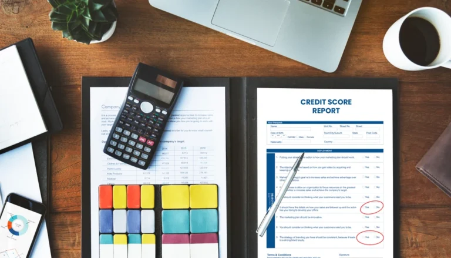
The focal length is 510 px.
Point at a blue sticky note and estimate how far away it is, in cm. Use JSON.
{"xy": [175, 221], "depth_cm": 79.6}
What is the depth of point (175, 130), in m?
0.81
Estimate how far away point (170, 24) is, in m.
0.81
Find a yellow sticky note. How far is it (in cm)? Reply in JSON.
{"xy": [175, 197], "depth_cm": 79.9}
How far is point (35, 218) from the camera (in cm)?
79.2
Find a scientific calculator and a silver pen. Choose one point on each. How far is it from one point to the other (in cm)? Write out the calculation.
Scientific calculator: pixel (143, 116), depth ≈ 79.0 cm
Silver pen: pixel (279, 197), depth ≈ 79.2 cm
Difference across the image ≈ 24.4 cm
Depth difference = 79.2 − 79.0 = 0.2 cm
Straight-line distance = √(difference across the image² + depth difference²) = √(24.4² + 0.2²) = 24.4 cm
